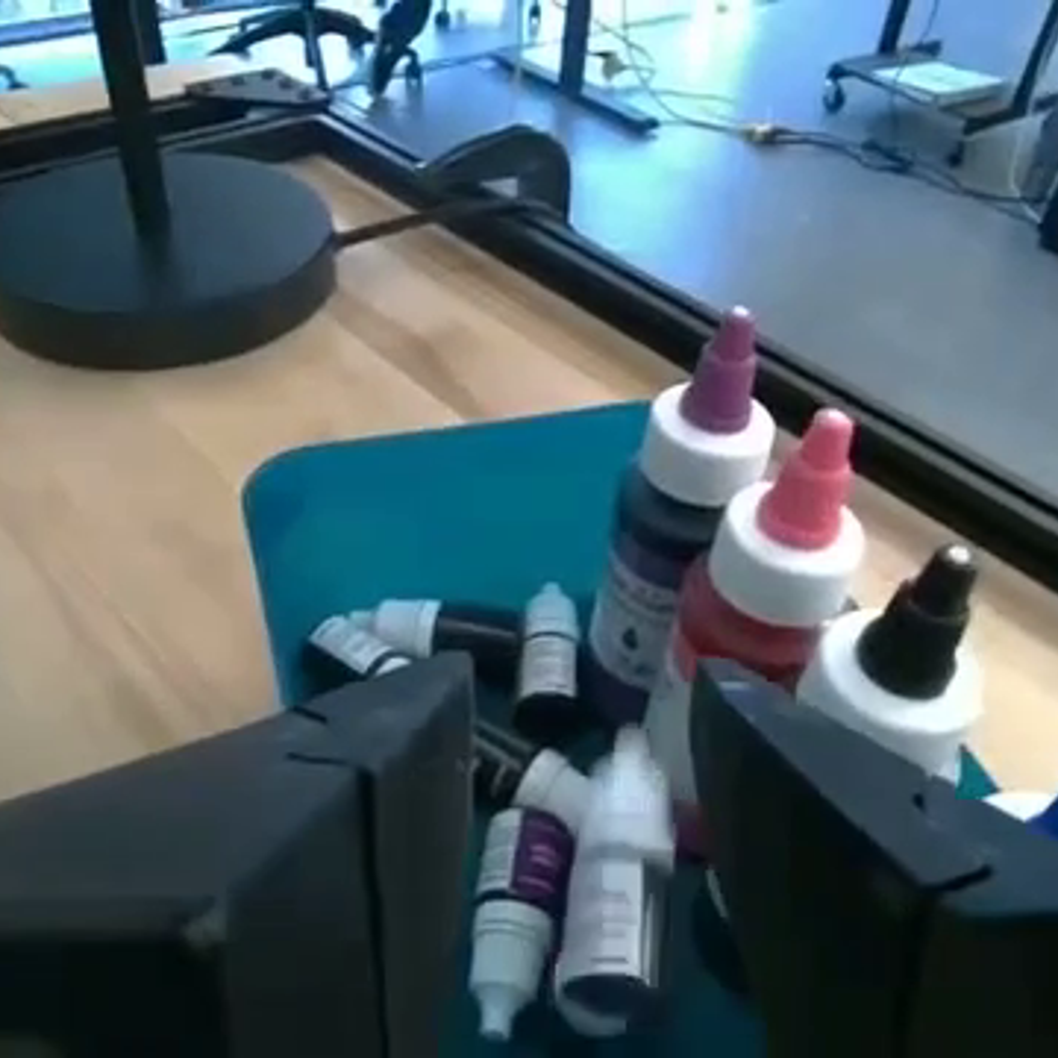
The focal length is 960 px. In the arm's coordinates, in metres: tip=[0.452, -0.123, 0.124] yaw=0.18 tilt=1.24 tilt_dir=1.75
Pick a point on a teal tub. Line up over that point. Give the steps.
Teal tub: at (398, 504)
Where the gripper would land: below the picture
Gap right in the picture ~ -0.039 m
Gap up in the picture ~ 0.131 m
Picture right, in the arm's axes = (cos(yaw), sin(yaw)) = (cos(0.18), sin(0.18)) = (0.984, 0.179)
Picture up, in the arm's axes = (-sin(yaw), cos(yaw)) = (-0.179, 0.984)
Move = gap right * picture right + gap up * picture up = -0.039 * (0.984, 0.179) + 0.131 * (-0.179, 0.984) = (-0.062, 0.122) m
Target = tip + move = (0.452, -0.123) + (-0.062, 0.122) = (0.390, -0.001) m
Distance to move = sqrt((-0.062)**2 + 0.122**2) = 0.137 m
Lined up before moving (within 0.02 m)? 0.137 >= 0.02, so no
